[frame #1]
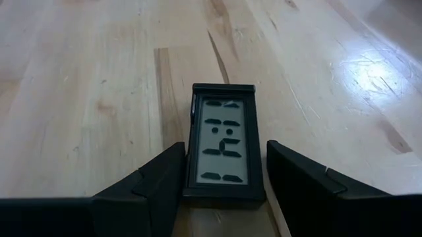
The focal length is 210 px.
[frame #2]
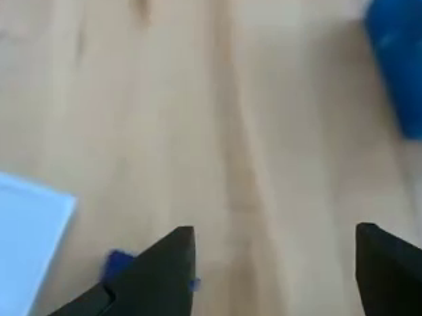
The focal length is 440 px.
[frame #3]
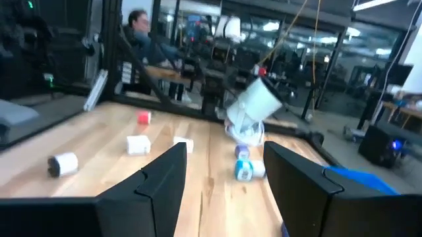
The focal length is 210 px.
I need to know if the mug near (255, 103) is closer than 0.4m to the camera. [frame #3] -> no
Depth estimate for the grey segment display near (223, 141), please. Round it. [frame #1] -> 0.11m
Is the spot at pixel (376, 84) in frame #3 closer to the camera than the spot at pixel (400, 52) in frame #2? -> no
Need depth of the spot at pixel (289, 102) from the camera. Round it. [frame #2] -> 0.23m
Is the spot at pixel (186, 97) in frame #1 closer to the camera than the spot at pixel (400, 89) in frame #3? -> yes
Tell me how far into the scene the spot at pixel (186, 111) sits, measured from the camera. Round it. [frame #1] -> 0.13m
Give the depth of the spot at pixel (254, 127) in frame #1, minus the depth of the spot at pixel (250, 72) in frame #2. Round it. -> -0.12m
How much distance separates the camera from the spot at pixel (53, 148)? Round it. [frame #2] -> 0.18m
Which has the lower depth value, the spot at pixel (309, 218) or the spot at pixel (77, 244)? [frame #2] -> the spot at pixel (77, 244)
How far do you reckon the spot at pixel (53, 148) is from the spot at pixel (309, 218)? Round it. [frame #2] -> 0.12m
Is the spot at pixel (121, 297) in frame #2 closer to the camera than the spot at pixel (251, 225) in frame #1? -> yes
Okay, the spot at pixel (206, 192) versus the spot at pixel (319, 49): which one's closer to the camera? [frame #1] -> the spot at pixel (206, 192)
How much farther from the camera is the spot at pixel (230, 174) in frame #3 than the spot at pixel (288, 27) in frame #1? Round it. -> 0.29m
